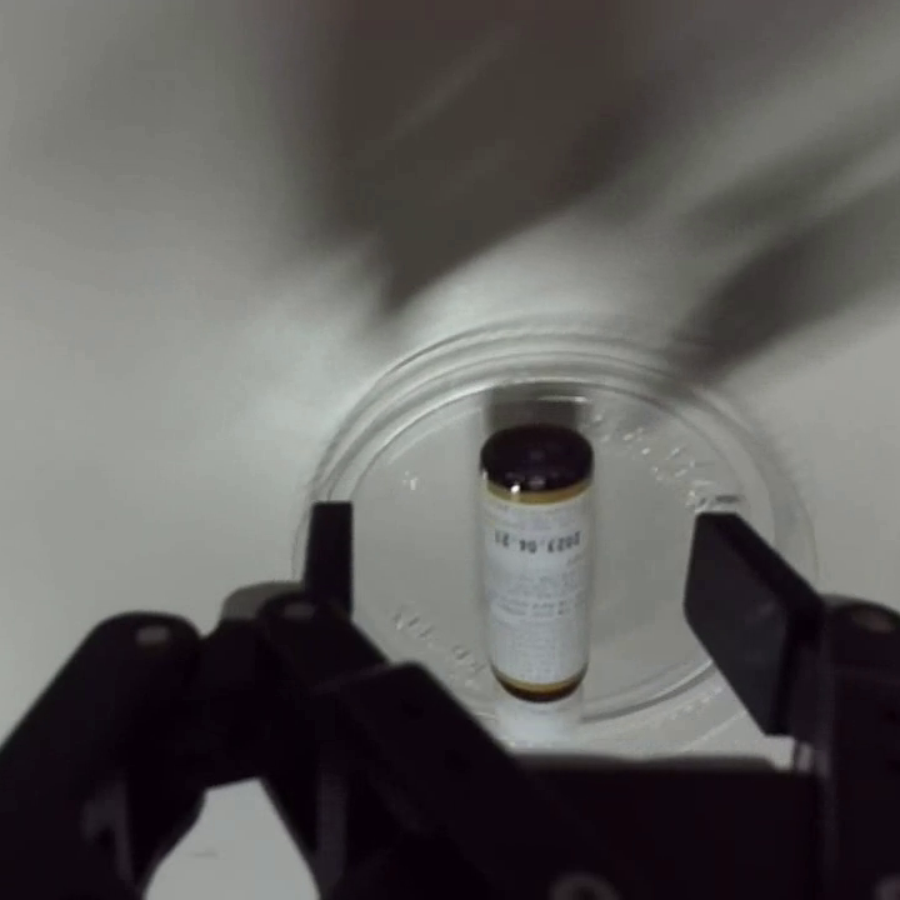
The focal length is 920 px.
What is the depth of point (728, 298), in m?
0.190
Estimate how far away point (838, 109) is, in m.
0.170
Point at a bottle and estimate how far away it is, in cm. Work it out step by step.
Position in the image: (535, 458)
Opposite edges: (481, 563), (593, 563)
Span in pixels = 593 - 481 = 112 px
Physical span ≈ 2.6 cm
Depth = focal length * physical span / span in pixels = 920 * 2.6 / 112 = 21.4 cm
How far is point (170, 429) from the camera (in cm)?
22.2
